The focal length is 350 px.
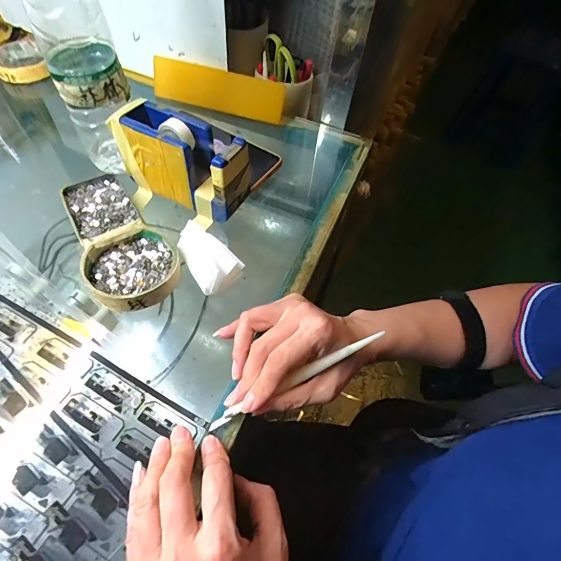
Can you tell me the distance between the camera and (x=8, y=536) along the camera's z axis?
0.713ft

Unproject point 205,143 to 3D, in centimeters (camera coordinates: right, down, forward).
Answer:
(-7.5, -13.6, 35.1)

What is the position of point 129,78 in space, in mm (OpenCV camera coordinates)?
(-231, -310, 544)

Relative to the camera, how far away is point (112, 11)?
486 millimetres

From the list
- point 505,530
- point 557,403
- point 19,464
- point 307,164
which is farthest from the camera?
point 307,164

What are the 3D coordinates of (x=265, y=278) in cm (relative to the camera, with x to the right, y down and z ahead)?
(-2.5, -0.3, 59.0)

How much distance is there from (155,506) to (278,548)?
0.082 meters

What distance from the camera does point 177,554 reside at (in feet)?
0.629

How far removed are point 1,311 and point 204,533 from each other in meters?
0.249

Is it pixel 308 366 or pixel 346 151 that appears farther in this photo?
pixel 346 151

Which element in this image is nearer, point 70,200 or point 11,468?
point 11,468

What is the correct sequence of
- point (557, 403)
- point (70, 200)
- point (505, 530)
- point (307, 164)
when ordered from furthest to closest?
point (307, 164)
point (70, 200)
point (557, 403)
point (505, 530)

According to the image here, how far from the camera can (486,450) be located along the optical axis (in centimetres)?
22.9

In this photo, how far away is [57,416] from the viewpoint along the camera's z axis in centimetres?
25.5

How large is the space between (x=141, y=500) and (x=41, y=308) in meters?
0.185

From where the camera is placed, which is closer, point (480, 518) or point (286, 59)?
point (480, 518)

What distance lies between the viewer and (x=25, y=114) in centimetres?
72.0

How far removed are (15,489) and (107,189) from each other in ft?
0.937

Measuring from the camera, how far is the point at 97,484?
238 millimetres

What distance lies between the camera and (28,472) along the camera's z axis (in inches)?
9.29

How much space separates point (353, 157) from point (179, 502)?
1.405ft

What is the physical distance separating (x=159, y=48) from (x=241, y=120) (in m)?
0.152

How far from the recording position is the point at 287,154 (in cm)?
70.3
